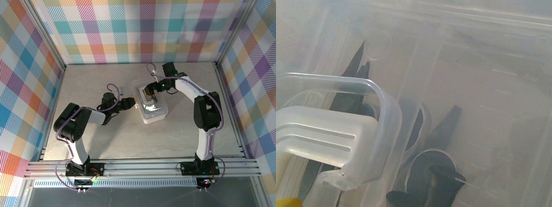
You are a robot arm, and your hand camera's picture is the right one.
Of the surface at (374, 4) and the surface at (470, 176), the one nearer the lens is the surface at (470, 176).
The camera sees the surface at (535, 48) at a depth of 18 centimetres.
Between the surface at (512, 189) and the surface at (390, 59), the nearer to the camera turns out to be the surface at (512, 189).
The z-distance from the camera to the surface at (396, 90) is 22 centimetres.
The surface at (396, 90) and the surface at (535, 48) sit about 12 centimetres from each other.
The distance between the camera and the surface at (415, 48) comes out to 23 centimetres.
